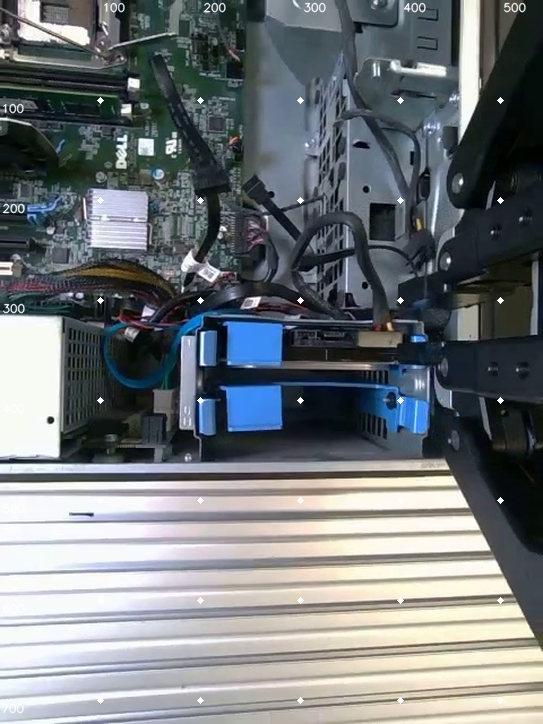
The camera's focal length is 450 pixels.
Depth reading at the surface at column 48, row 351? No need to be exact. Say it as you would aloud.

Nineteen centimetres.

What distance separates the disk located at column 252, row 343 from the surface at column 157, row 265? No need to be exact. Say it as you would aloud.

Sixteen centimetres.

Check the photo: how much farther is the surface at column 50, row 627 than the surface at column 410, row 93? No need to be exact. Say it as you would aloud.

Ten centimetres.

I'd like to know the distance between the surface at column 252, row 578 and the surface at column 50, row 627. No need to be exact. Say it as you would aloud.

Sixteen centimetres.

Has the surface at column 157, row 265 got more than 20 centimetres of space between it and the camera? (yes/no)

Yes.

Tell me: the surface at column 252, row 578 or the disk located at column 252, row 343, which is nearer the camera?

The disk located at column 252, row 343.

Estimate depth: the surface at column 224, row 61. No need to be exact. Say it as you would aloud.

Thirty-five centimetres.

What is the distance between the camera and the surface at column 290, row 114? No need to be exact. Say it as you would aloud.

Thirty-seven centimetres.

